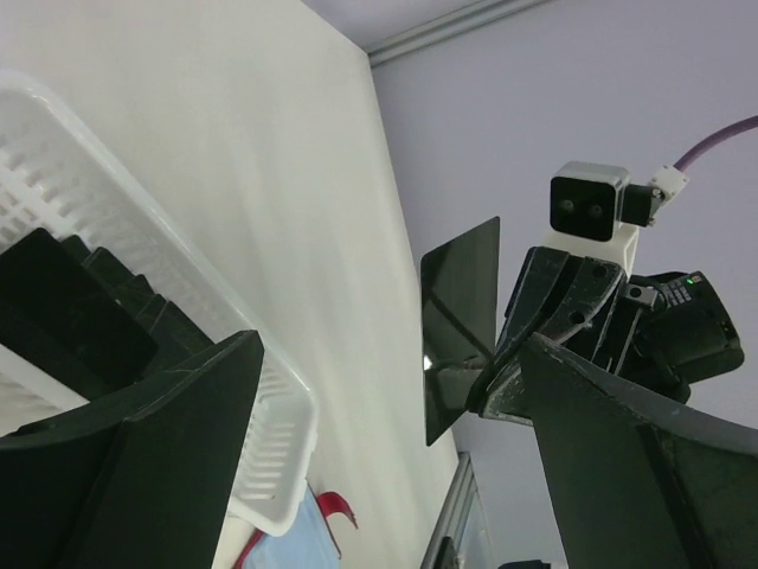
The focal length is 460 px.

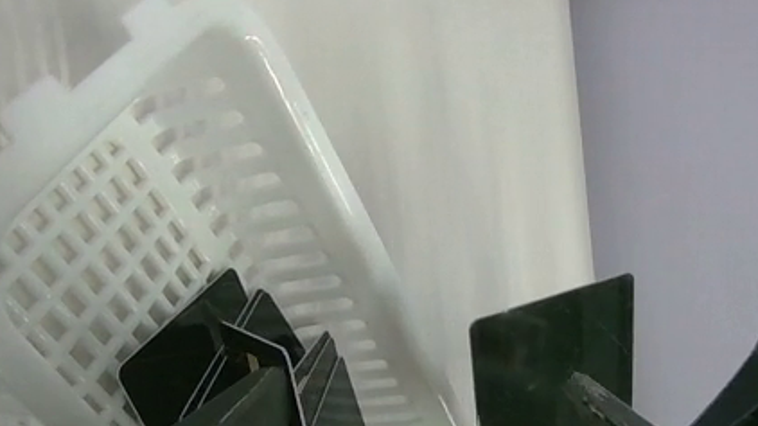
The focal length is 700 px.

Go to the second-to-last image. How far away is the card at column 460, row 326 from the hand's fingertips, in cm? My estimate: 4.5cm.
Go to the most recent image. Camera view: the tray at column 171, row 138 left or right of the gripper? Confirmed: left.
